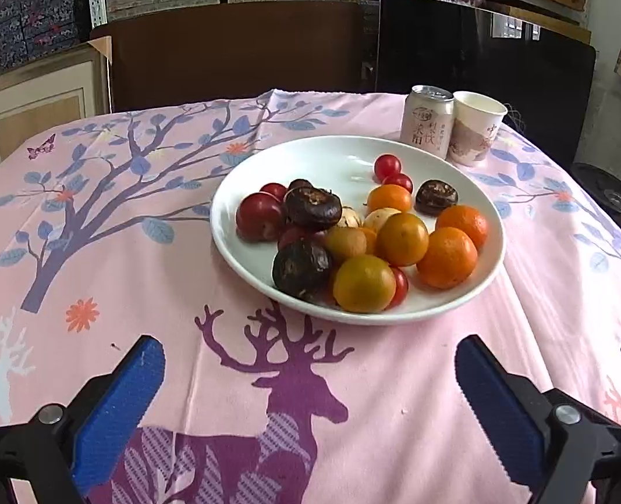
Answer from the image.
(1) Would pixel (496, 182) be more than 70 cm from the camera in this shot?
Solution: no
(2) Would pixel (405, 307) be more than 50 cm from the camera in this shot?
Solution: no
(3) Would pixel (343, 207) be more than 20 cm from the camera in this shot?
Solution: yes
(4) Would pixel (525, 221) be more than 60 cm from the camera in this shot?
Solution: no
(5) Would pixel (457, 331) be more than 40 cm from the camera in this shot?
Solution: no
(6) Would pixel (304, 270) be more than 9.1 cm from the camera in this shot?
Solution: yes
